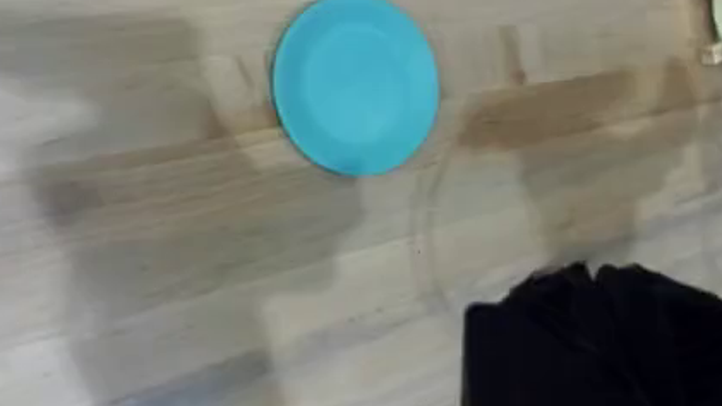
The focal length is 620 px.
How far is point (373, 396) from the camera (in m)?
0.456
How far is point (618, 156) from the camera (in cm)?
54.7
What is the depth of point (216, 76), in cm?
36.7
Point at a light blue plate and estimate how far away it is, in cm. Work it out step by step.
Pixel: (354, 69)
Opposite edges: (293, 22), (418, 147)
Span in the image = √((418 − 293)² + (147 − 22)²) = 177 px
Actual span ≈ 11.3 cm
Depth = focal length × actual span ÷ span in the image = 620 × 11.3 ÷ 177 = 39.6 cm
